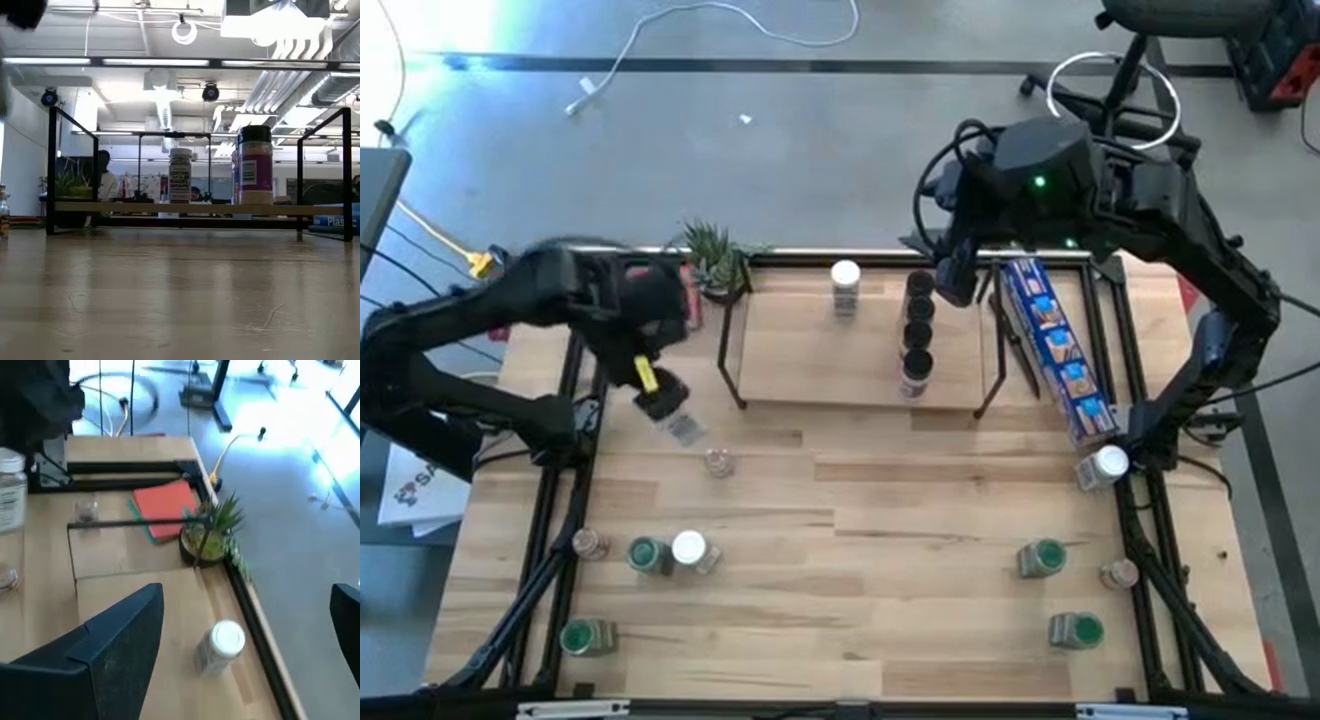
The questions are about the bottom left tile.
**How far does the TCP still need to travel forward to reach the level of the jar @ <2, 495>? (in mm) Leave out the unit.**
289

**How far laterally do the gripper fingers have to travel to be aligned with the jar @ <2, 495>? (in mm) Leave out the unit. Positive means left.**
274

